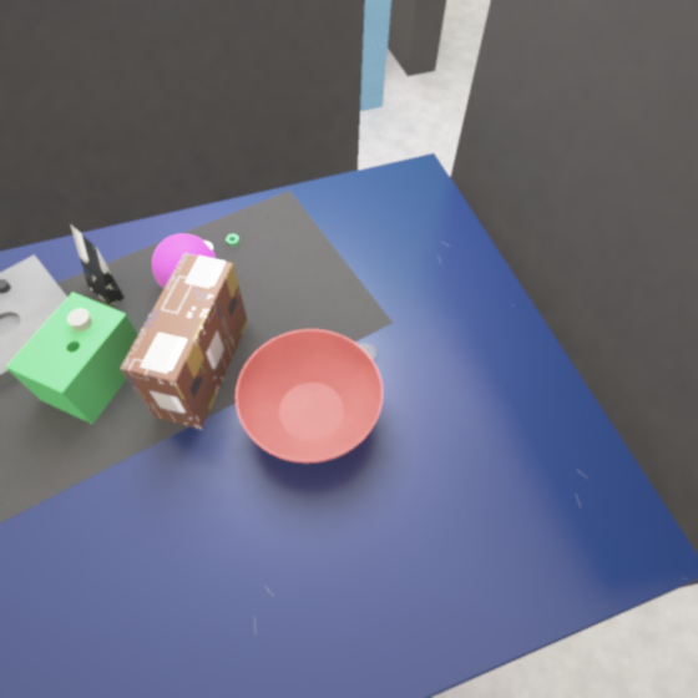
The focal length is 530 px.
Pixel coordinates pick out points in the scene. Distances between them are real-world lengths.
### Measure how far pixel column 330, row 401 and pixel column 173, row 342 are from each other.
Approximately 160 mm

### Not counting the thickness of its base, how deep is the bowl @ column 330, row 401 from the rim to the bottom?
Approximately 43 mm

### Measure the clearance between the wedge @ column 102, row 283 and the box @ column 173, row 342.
Approximately 94 mm

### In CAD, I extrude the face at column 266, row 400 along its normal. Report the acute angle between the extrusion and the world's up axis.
Approximately 40°

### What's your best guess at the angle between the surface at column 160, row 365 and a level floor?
Approximately 0°

